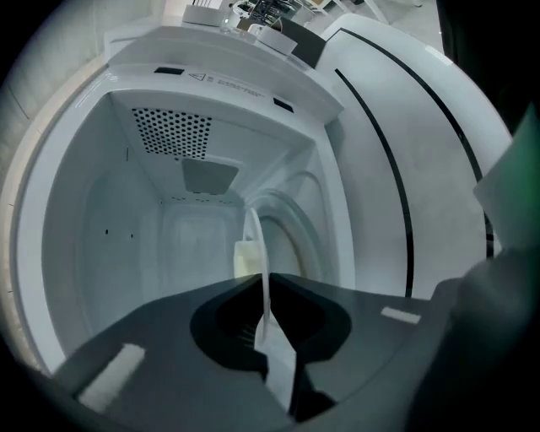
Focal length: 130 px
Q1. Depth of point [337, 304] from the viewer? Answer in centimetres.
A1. roughly 5.4 centimetres

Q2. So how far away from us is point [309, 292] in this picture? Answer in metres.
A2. roughly 0.069 metres

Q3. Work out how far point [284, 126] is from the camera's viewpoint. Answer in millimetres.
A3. roughly 96 millimetres

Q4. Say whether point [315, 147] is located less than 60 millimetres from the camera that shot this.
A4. no

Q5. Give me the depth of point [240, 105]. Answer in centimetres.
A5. roughly 7.8 centimetres

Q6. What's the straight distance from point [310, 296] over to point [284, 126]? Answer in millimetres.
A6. roughly 128 millimetres

